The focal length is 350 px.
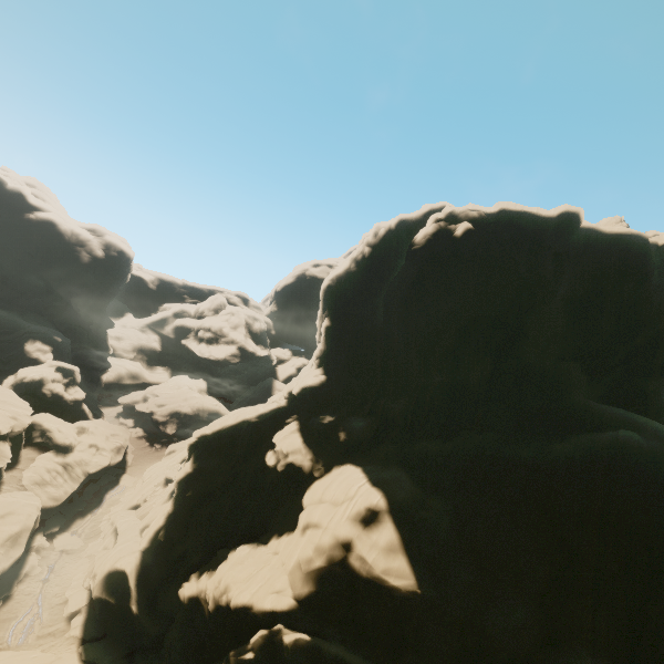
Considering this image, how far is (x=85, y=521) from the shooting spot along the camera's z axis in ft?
135

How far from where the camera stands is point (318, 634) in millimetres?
22018

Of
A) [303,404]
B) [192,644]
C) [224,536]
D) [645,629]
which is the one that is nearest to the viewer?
[645,629]

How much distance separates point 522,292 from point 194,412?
59167mm

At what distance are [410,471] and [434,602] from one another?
8.77 m

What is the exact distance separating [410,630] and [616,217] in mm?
45854

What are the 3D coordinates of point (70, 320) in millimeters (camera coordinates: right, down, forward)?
(-50298, -2293, 68956)

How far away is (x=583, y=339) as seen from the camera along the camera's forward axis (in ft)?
106

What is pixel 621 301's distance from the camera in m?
31.9

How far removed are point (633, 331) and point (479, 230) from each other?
17151 millimetres

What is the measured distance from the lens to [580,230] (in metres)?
31.8

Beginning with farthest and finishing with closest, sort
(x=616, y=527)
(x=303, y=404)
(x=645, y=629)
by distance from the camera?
(x=303, y=404) > (x=616, y=527) > (x=645, y=629)

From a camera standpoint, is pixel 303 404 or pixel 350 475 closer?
pixel 350 475

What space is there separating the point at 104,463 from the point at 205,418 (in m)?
22.4

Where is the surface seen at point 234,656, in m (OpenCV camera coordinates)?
(-5.73, 19.13, 21.34)

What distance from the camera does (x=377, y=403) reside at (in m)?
33.7

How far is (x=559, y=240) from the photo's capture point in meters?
31.9

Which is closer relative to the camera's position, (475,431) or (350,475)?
(350,475)

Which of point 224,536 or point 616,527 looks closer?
point 616,527

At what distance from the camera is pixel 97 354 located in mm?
67996

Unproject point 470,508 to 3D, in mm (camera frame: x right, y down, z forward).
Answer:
(9911, 12513, 25247)

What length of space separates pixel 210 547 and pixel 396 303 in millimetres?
25529

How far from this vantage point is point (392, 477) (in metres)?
26.9
